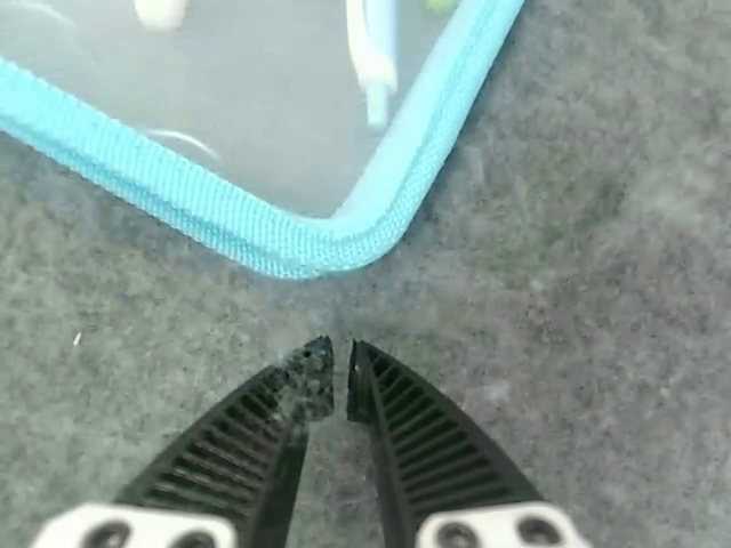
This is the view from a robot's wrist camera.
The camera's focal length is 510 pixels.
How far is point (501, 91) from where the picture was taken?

Close to 14.7 centimeters.

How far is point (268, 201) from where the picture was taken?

Close to 13.5 centimeters.

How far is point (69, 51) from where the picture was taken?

Close to 13.1 centimeters.

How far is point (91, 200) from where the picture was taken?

Close to 13.0 centimeters.

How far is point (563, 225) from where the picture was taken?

Close to 14.6 centimeters.

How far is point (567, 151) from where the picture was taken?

Close to 14.8 centimeters.

